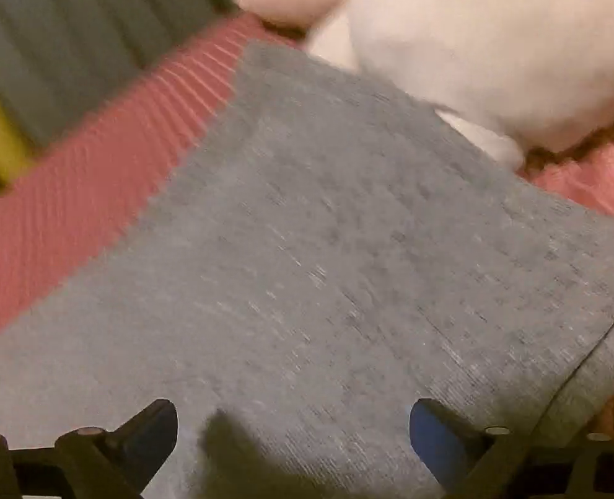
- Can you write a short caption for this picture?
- Gripper above grey fabric
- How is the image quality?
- Somewhat blurry, with warm, dim lighting
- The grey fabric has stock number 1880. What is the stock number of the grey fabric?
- 1880
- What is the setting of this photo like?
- A piece of grey fabric is spread over a red ribbed surface, with a pale rounded object at the top.
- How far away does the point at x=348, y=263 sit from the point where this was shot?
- 16.9cm
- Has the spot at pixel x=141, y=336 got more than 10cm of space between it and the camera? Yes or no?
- Yes
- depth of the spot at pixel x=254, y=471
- 14.1cm
